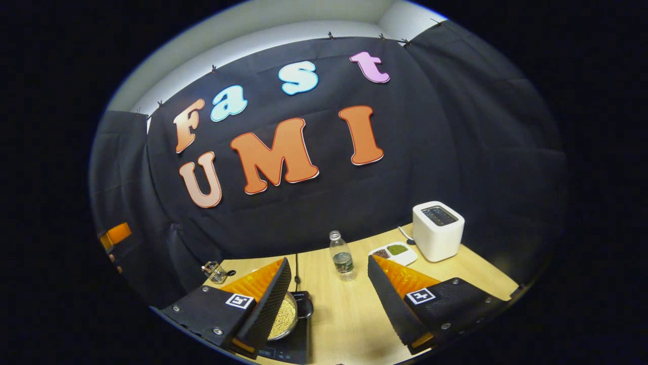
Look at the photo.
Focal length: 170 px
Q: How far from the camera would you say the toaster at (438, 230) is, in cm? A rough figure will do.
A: Roughly 35 cm from the viewpoint.
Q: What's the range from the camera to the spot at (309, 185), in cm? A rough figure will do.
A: About 69 cm.
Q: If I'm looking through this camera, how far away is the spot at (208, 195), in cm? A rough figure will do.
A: It's roughly 64 cm from the lens.
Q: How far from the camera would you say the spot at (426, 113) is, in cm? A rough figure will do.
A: Somewhere near 64 cm.
